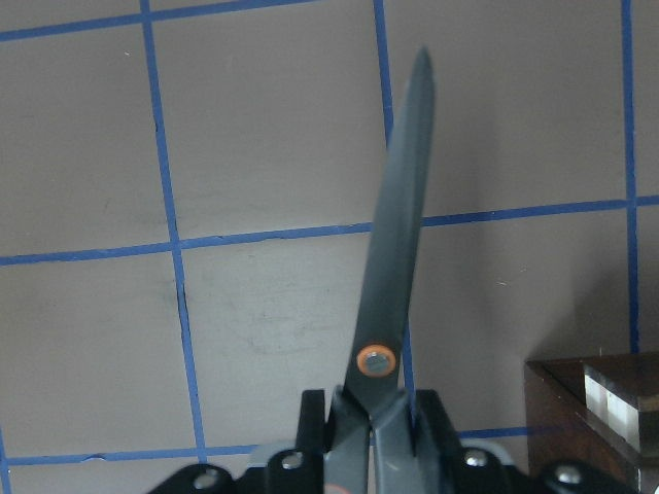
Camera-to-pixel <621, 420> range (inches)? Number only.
13.6
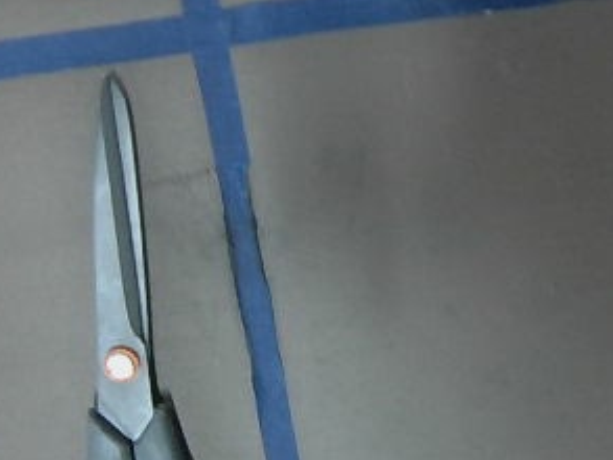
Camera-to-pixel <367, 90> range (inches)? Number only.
11.0
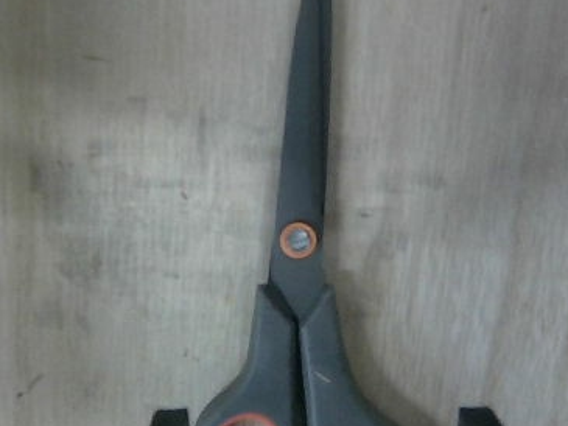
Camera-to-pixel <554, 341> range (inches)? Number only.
8.8
